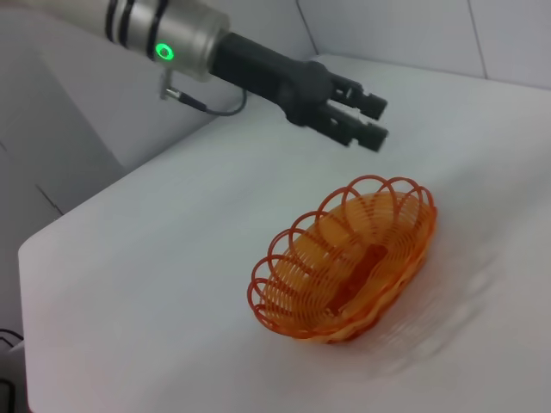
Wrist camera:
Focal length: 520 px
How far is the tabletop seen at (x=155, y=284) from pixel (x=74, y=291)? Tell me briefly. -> Between the tabletop seen at (x=155, y=284) and pixel (x=74, y=291), the distance is 12.9 cm.
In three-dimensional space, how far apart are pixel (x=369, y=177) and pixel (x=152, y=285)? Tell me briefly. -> Measured in 3D, the distance from pixel (x=369, y=177) to pixel (x=152, y=285) is 25.6 cm.
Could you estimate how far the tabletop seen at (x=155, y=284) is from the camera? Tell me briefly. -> The tabletop seen at (x=155, y=284) sits 56.1 cm from the camera.
